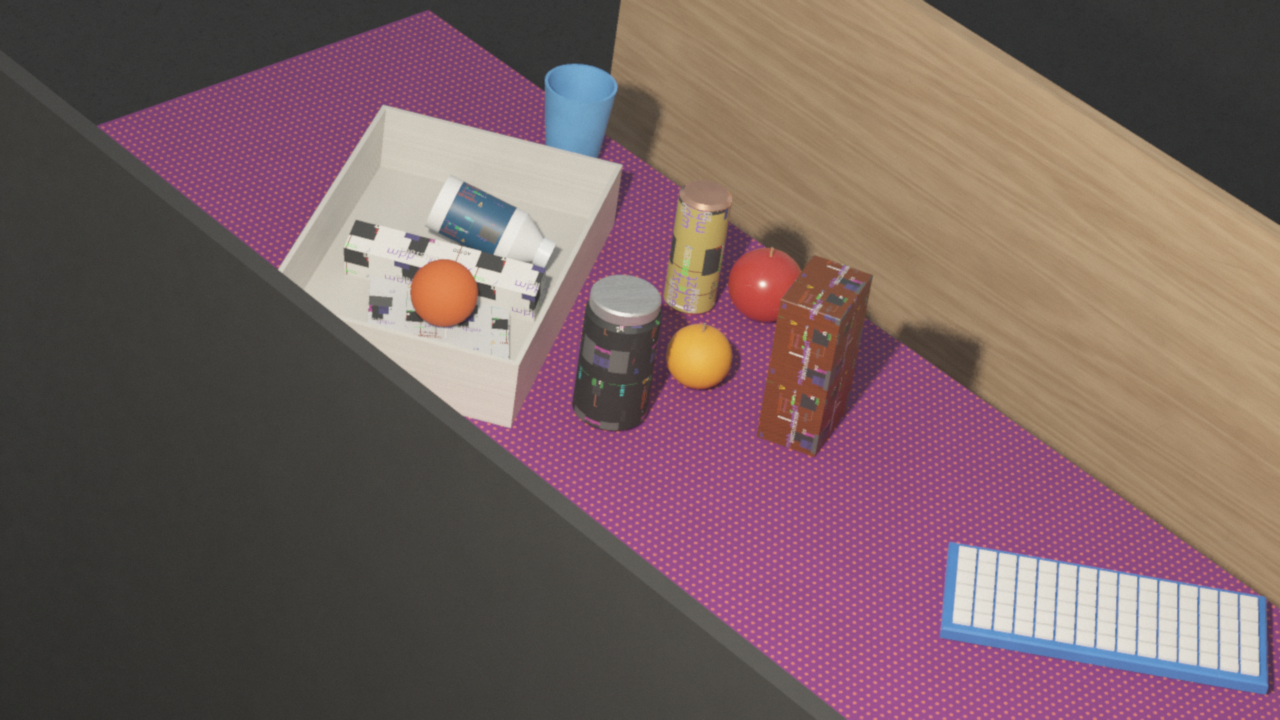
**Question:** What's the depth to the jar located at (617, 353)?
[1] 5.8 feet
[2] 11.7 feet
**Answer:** [2] 11.7 feet

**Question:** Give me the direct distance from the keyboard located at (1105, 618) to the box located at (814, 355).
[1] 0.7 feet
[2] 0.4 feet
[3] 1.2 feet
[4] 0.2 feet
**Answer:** [3] 1.2 feet

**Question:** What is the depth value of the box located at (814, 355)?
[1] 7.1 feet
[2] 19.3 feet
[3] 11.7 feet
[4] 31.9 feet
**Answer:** [3] 11.7 feet

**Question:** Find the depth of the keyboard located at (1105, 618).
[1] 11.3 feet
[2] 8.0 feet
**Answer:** [1] 11.3 feet

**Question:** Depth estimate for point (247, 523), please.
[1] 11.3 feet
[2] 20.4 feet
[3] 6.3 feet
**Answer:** [1] 11.3 feet

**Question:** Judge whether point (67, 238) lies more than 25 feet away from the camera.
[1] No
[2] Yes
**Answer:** [1] No

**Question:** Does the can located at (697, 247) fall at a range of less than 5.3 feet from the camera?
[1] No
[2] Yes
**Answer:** [1] No

